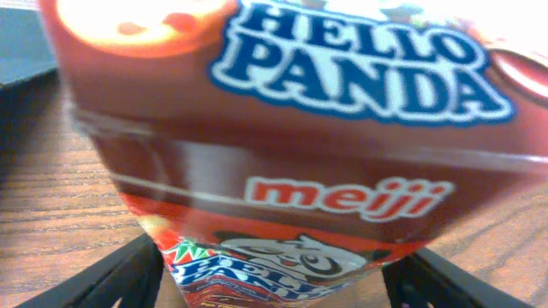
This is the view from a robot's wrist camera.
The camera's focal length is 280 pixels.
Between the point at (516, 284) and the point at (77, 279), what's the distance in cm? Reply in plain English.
Straight-line distance, the point at (516, 284) to the point at (77, 279): 22.8 cm.

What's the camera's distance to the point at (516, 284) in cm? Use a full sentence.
Measured from the camera, the point at (516, 284) is 16.9 cm away.

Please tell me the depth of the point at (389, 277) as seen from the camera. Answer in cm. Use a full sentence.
The point at (389, 277) sits 8.8 cm from the camera.

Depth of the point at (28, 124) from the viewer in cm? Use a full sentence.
The camera is separated from the point at (28, 124) by 18.5 cm.

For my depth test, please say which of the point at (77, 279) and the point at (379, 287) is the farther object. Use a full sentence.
In this photo, of the point at (77, 279) and the point at (379, 287), the more distant one is the point at (379, 287).

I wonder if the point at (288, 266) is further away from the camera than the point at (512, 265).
no

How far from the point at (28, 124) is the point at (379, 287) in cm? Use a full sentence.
The point at (379, 287) and the point at (28, 124) are 24.5 cm apart.

